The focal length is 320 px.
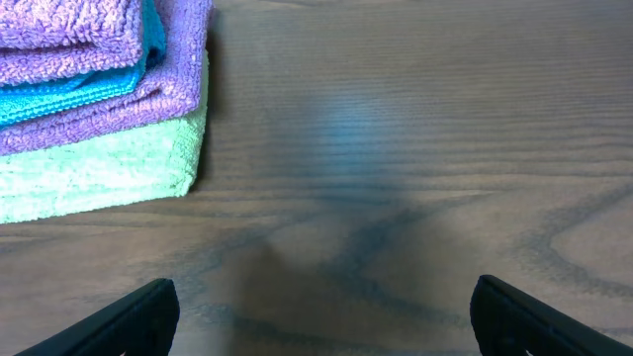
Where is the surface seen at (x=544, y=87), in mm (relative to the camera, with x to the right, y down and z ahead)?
(165, -67, 232)

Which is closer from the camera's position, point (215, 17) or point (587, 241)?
point (587, 241)

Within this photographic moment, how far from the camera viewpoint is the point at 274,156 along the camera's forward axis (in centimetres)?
20.4

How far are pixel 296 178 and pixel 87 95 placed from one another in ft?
0.38

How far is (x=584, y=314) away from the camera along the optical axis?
16.5 cm

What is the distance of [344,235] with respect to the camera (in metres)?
0.18

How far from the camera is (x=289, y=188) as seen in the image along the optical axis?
0.20 metres

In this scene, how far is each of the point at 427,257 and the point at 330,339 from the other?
0.07 meters

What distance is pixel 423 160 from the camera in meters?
0.20

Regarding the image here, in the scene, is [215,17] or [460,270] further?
[215,17]

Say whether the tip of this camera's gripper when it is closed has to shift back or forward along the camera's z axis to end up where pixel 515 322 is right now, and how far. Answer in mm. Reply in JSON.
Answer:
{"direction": "back", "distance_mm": 29}

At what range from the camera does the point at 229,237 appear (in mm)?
181

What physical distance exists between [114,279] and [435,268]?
174 mm

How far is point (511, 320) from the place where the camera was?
67mm

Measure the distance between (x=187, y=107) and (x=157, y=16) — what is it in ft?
0.17

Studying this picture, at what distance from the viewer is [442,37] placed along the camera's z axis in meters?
0.25

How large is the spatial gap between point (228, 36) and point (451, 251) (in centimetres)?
22.3

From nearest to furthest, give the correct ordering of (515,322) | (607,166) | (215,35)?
(515,322)
(607,166)
(215,35)

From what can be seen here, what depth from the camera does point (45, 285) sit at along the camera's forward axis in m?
0.17

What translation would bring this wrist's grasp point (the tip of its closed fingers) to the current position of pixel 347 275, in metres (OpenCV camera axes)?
(0.017, 0.018, 0.078)

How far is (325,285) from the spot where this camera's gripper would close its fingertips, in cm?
7.9

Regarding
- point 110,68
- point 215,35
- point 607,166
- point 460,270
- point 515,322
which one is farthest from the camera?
point 215,35

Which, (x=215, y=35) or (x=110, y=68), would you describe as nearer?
(x=110, y=68)

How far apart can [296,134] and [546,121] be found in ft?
0.56

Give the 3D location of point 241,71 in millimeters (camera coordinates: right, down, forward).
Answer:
(-56, -79, 235)

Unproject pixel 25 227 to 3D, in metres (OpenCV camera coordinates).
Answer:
(-0.168, 0.028, 0.182)

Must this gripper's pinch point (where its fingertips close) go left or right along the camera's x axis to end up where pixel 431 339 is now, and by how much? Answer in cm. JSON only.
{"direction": "right", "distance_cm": 5.7}
